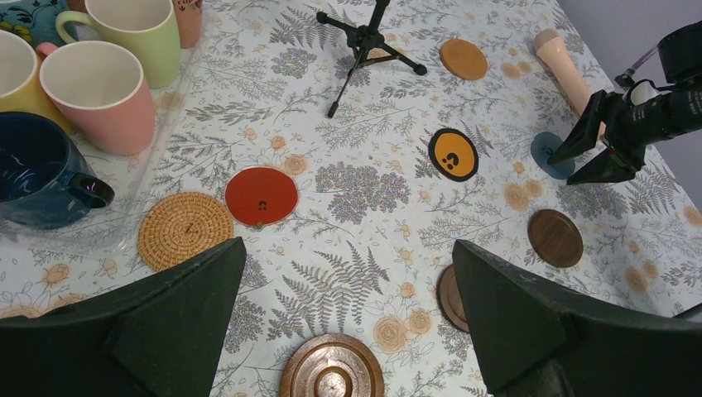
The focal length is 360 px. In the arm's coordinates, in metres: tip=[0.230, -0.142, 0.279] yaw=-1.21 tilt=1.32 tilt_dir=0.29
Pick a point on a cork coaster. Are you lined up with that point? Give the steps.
Cork coaster: at (189, 223)
Where the gripper would land if lowered vertically: (286, 322)
Offset right in the picture ≈ -0.117 m
Offset up in the picture ≈ 0.102 m
Picture right, in the arm's axes = (cos(yaw), sin(yaw)) = (cos(-1.21), sin(-1.21)) = (0.353, -0.936)
Picture up, in the arm's axes = (-sin(yaw), cos(yaw)) = (0.936, 0.353)
Move = offset right * picture right + offset up * picture up = -0.117 * (0.353, -0.936) + 0.102 * (0.936, 0.353) = (0.054, 0.146) m
Goal = tip + move = (0.230, -0.142) + (0.054, 0.146) = (0.284, 0.004) m
Distance to move = sqrt(0.054^2 + 0.146^2) = 0.156 m
Lined up (within 0.02 m)? 0.156 >= 0.02, so no
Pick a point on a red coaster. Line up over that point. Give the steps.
Red coaster: at (262, 189)
Where the gripper would land if lowered vertically: (286, 322)
Offset right in the picture ≈ -0.042 m
Offset up in the picture ≈ 0.154 m
Picture right, in the arm's axes = (cos(yaw), sin(yaw)) = (cos(-1.21), sin(-1.21)) = (0.353, -0.936)
Picture up, in the arm's axes = (-sin(yaw), cos(yaw)) = (0.936, 0.353)
Move = offset right * picture right + offset up * picture up = -0.042 * (0.353, -0.936) + 0.154 * (0.936, 0.353) = (0.129, 0.094) m
Goal = tip + move = (0.230, -0.142) + (0.129, 0.094) = (0.359, -0.048) m
Distance to move = sqrt(0.129^2 + 0.094^2) = 0.160 m
Already lined up (within 0.02 m)? 0.160 >= 0.02, so no
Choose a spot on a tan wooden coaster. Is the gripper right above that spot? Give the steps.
Tan wooden coaster: at (332, 367)
Where the gripper would land if lowered vertically: (286, 322)
Offset right in the picture ≈ 0.050 m
Offset up in the picture ≈ -0.045 m
Picture right, in the arm's axes = (cos(yaw), sin(yaw)) = (cos(-1.21), sin(-1.21)) = (0.353, -0.936)
Picture up, in the arm's axes = (-sin(yaw), cos(yaw)) = (0.936, 0.353)
Move = offset right * picture right + offset up * picture up = 0.050 * (0.353, -0.936) + (-0.045) * (0.936, 0.353) = (-0.024, -0.063) m
Goal = tip + move = (0.230, -0.142) + (-0.024, -0.063) = (0.206, -0.205) m
Distance to move = sqrt((-0.024)^2 + (-0.063)^2) = 0.067 m
Lined up (within 0.02 m)? 0.067 >= 0.02, so no
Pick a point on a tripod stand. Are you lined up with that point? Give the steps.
Tripod stand: at (364, 37)
Where the gripper would land if lowered vertically: (286, 322)
Offset right in the picture ≈ 0.072 m
Offset up in the picture ≈ 0.374 m
Picture right, in the arm's axes = (cos(yaw), sin(yaw)) = (cos(-1.21), sin(-1.21)) = (0.353, -0.936)
Picture up, in the arm's axes = (-sin(yaw), cos(yaw)) = (0.936, 0.353)
Move = offset right * picture right + offset up * picture up = 0.072 * (0.353, -0.936) + 0.374 * (0.936, 0.353) = (0.375, 0.065) m
Goal = tip + move = (0.230, -0.142) + (0.375, 0.065) = (0.605, -0.077) m
Distance to move = sqrt(0.375^2 + 0.065^2) = 0.381 m
Lined up (within 0.02 m)? 0.381 >= 0.02, so no
